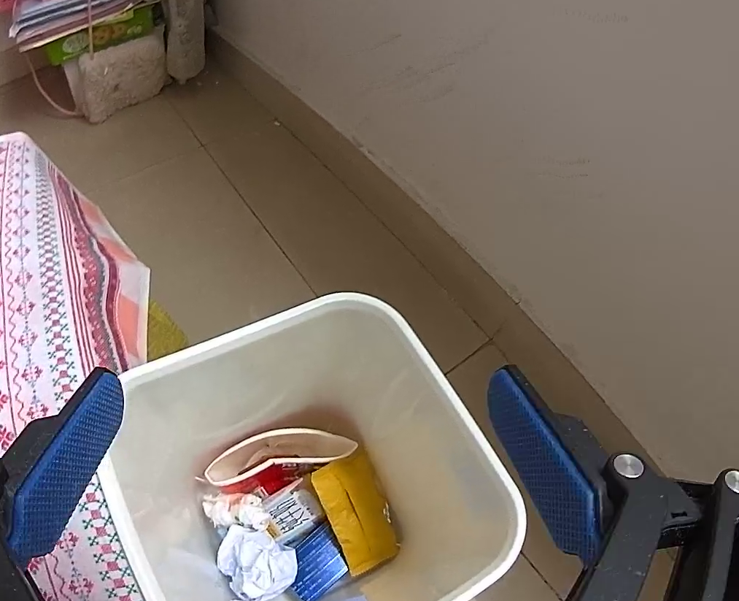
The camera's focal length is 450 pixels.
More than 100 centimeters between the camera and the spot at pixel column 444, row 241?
no

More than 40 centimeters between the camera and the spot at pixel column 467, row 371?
yes

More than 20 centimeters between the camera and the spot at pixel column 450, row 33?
yes

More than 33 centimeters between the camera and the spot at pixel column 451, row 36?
yes

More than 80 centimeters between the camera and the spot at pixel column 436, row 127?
no

